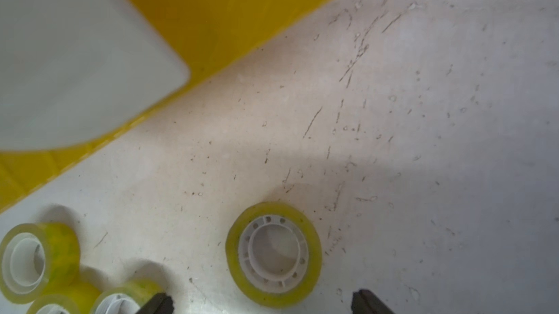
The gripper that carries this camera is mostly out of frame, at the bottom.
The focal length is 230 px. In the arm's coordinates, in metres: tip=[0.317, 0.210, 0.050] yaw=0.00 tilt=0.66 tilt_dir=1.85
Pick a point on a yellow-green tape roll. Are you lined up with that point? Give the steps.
Yellow-green tape roll: pixel (274, 253)
Going straight down, the gripper lands at: (269, 288)
Error right in the picture ≈ 0.000 m
Error up in the picture ≈ 0.014 m
Picture right, in the arm's axes = (cos(yaw), sin(yaw)) = (cos(0.00), sin(0.00)) = (1.000, 0.000)
Picture up, in the arm's axes = (-sin(yaw), cos(yaw)) = (0.000, 1.000)
Move = error right × picture right + error up × picture up = 0.000 × (1.000, 0.000) + 0.014 × (0.000, 1.000) = (0.000, 0.014) m
Goal = tip + move = (0.317, 0.210) + (0.000, 0.014) = (0.317, 0.224) m
Distance to move = √(0.000² + 0.014²) = 0.014 m
Lined up (within 0.02 m)? 0.014 < 0.02, so yes
